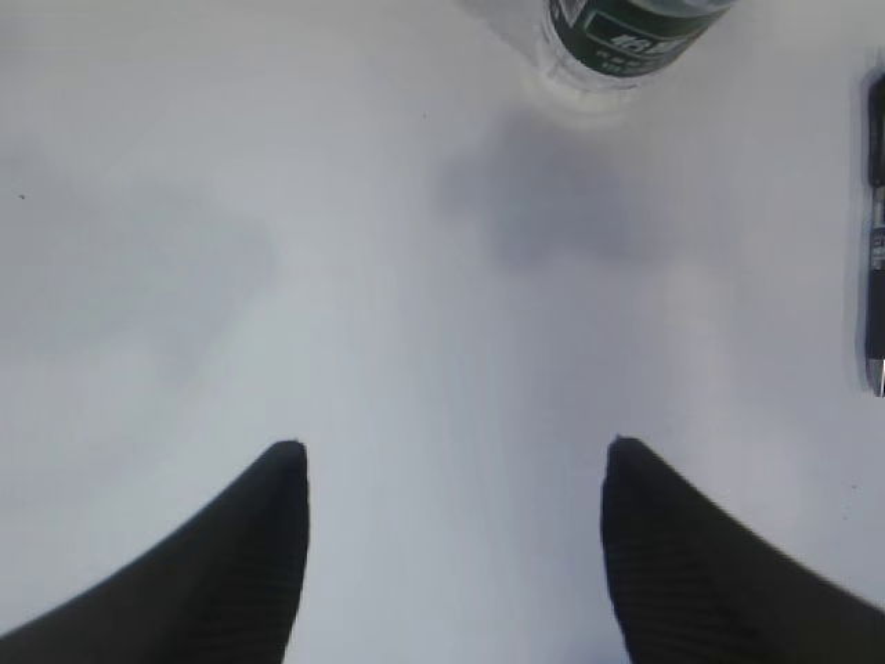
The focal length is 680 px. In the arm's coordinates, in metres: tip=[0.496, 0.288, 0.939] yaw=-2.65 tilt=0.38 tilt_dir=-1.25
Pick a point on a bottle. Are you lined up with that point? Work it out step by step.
Bottle: pixel (603, 49)
Where the gripper would land: (423, 390)
Gap right in the picture: about 0.057 m
Gap up in the picture: about 0.119 m
Picture right, in the arm's axes = (cos(yaw), sin(yaw)) = (cos(-2.65), sin(-2.65)) = (-0.882, -0.472)
Picture up, in the arm's axes = (-sin(yaw), cos(yaw)) = (0.472, -0.882)
Move = gap right * picture right + gap up * picture up = 0.057 * (-0.882, -0.472) + 0.119 * (0.472, -0.882) = (0.006, -0.132) m
Goal = tip + move = (0.496, 0.288) + (0.006, -0.132) = (0.502, 0.156) m
Distance to move = sqrt(0.006^2 + (-0.132)^2) = 0.132 m
Lined up (within 0.02 m)? 0.132 >= 0.02, so no
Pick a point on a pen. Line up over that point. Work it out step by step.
Pen: pixel (877, 93)
Where the gripper would land: (423, 390)
Gap right in the picture: about 0.184 m
Gap up in the picture: about 0.121 m
Picture right, in the arm's axes = (cos(yaw), sin(yaw)) = (cos(-2.65), sin(-2.65)) = (-0.882, -0.472)
Picture up, in the arm's axes = (-sin(yaw), cos(yaw)) = (0.472, -0.882)
Move = gap right * picture right + gap up * picture up = 0.184 * (-0.882, -0.472) + 0.121 * (0.472, -0.882) = (-0.105, -0.194) m
Goal = tip + move = (0.496, 0.288) + (-0.105, -0.194) = (0.391, 0.094) m
Distance to move = sqrt((-0.105)^2 + (-0.194)^2) = 0.221 m
Already lined up (within 0.02 m)? 0.221 >= 0.02, so no
